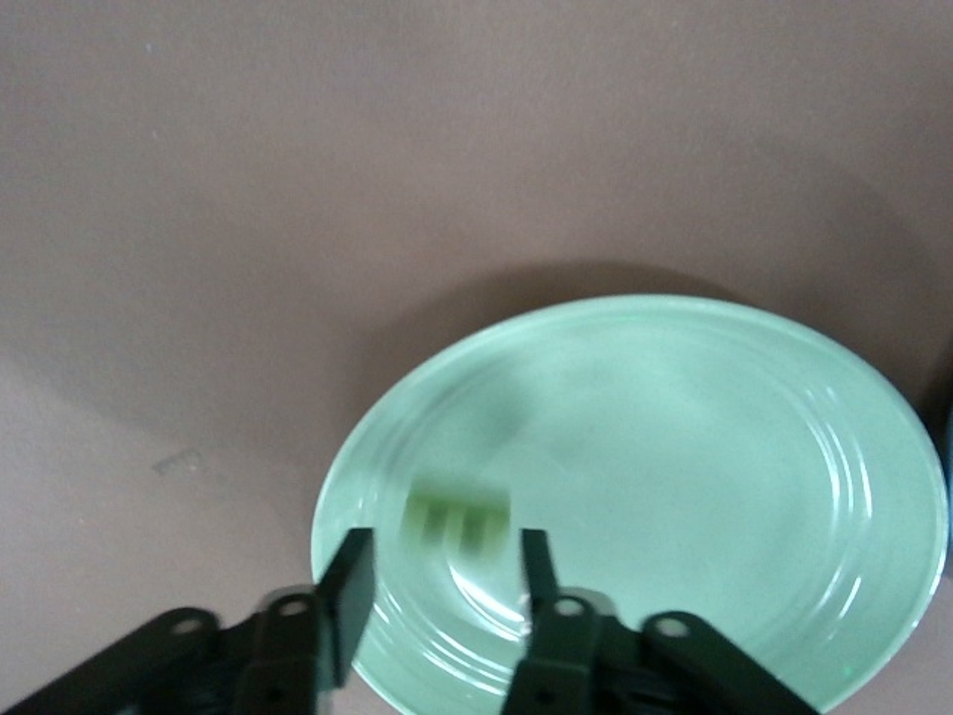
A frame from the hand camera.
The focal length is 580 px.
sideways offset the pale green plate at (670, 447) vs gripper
7.2 cm to the right
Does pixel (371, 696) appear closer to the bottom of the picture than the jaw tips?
yes
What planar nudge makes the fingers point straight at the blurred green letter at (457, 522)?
0.2 cm to the right, then 0.5 cm up
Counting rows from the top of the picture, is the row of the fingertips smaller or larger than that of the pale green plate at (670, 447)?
larger
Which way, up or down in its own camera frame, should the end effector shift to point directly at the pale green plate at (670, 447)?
up
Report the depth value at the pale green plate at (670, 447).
approx. 18.7 cm
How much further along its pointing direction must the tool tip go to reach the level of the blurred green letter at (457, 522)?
approx. 3.4 cm
